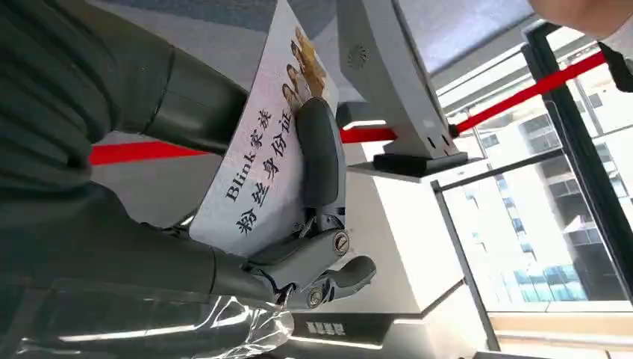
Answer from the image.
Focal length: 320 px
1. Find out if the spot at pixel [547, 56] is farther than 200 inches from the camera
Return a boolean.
false
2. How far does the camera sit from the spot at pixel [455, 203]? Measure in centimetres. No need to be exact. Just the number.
370
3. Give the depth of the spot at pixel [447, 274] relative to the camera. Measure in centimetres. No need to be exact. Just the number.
340
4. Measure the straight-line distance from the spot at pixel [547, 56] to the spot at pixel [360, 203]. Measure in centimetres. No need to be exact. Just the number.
206
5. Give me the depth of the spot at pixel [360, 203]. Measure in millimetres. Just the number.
3267
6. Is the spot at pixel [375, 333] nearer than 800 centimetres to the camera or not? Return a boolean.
true
